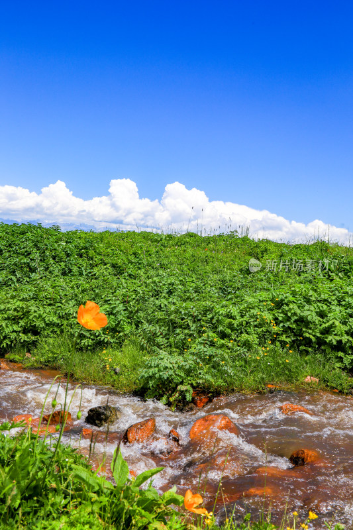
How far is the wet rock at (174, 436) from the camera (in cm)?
474.2
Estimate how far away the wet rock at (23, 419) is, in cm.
507.8
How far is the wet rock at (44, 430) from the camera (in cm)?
464.5
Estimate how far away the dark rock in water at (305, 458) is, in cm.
418.8
